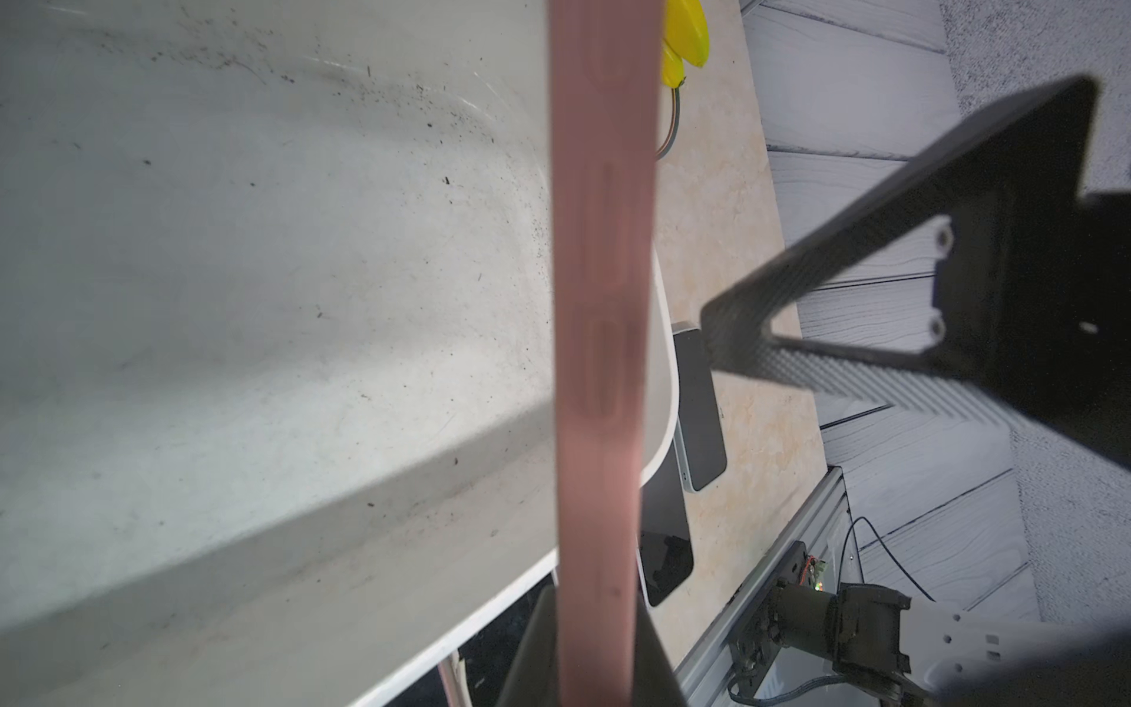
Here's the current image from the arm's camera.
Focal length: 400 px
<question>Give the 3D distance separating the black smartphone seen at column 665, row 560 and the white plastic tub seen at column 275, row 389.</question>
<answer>approx. 30.5 centimeters</answer>
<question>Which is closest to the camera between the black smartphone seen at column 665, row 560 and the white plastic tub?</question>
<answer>the white plastic tub</answer>
